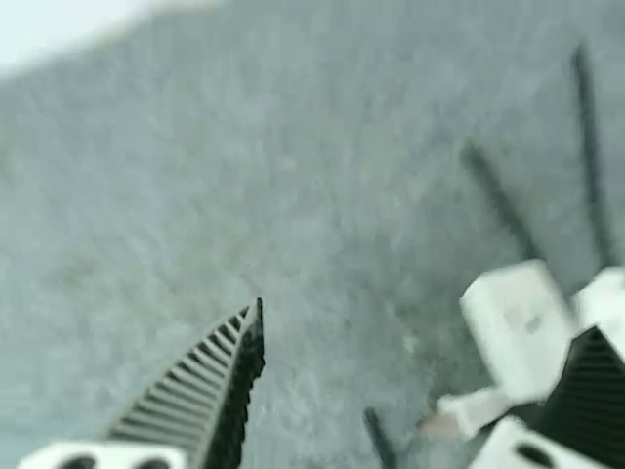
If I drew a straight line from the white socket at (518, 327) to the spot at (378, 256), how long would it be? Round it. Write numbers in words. seven centimetres
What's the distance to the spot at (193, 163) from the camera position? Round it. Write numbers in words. twenty-five centimetres
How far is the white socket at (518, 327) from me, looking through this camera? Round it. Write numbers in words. seventeen centimetres
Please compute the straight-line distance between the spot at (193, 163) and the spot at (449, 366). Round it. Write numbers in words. seventeen centimetres
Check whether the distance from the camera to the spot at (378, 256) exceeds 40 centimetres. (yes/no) no
